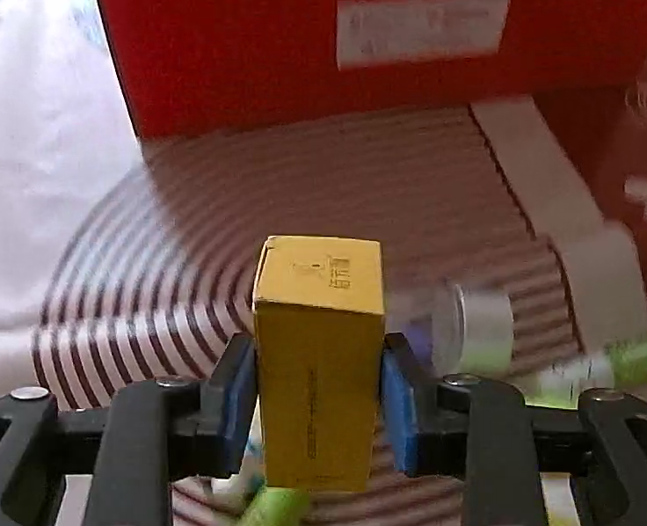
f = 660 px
Looking through the camera, the point at x=90, y=113 is about 33.5 centimeters away.
The distance from the camera to the point at x=529, y=493 is 7.2 centimeters.
The point at x=533, y=423 has a depth from the camera of 9.5 centimeters.
The depth gap between the point at x=441, y=425 and the farther point at x=124, y=180 is 20.7 centimeters.
The distance between the lens and the point at x=79, y=436 is 9.3 centimeters.
